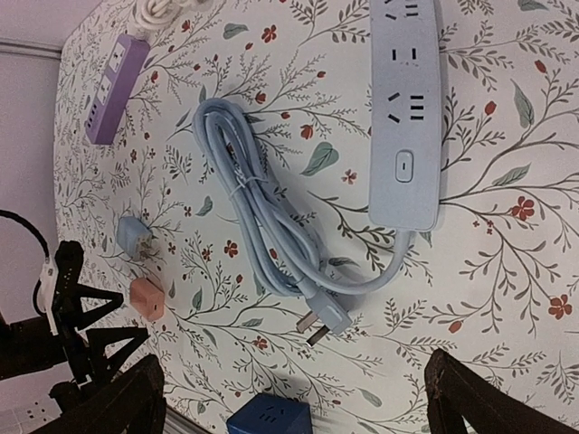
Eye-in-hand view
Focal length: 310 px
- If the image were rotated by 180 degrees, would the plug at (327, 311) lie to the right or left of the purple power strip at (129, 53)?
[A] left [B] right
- [A] left
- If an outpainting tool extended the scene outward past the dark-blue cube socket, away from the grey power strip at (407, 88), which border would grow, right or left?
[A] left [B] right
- [A] left
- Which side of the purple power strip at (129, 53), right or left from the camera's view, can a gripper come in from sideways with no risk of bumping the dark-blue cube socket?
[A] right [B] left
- [B] left
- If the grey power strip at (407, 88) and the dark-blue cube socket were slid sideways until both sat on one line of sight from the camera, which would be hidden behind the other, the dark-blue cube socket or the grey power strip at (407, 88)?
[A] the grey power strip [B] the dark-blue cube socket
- [B] the dark-blue cube socket
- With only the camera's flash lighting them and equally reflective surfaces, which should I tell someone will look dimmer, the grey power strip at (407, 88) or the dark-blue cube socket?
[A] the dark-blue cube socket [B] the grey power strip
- [A] the dark-blue cube socket
